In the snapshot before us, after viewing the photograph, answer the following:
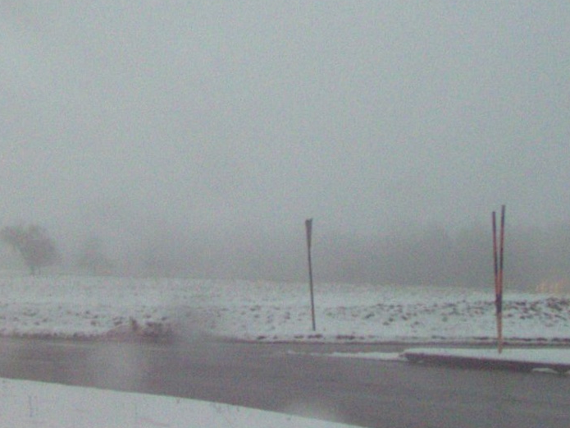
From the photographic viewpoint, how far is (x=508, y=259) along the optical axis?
13.5 metres

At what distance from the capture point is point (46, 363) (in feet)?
42.6

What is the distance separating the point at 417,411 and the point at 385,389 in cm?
144

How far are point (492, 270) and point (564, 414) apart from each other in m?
5.33

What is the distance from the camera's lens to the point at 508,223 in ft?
45.0

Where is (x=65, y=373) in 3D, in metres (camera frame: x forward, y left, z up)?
(11.64, 3.24, -2.28)

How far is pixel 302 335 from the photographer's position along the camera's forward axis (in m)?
19.9

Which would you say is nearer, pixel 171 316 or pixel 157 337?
pixel 157 337

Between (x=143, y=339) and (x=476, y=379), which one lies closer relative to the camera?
(x=476, y=379)

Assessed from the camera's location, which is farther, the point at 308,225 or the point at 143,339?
the point at 308,225

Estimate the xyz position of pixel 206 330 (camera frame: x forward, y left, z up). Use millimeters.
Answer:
(22532, 2208, -3162)

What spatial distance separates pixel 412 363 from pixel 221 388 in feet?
14.2

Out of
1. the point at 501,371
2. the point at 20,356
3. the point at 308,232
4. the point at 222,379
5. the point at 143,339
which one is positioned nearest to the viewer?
the point at 222,379

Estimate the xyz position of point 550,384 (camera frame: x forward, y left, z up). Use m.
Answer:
(10.88, -3.33, -2.13)

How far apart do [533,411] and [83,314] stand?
17177mm

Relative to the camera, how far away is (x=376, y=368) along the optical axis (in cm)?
1261

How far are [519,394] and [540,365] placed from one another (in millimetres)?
2759

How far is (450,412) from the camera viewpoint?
8646mm

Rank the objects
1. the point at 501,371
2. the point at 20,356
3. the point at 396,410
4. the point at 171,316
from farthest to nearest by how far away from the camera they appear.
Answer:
the point at 171,316
the point at 20,356
the point at 501,371
the point at 396,410

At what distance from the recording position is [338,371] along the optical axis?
12221 millimetres

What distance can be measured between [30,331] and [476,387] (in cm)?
1341

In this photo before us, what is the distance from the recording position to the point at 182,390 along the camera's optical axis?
32.7 feet

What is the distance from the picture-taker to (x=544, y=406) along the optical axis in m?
9.25
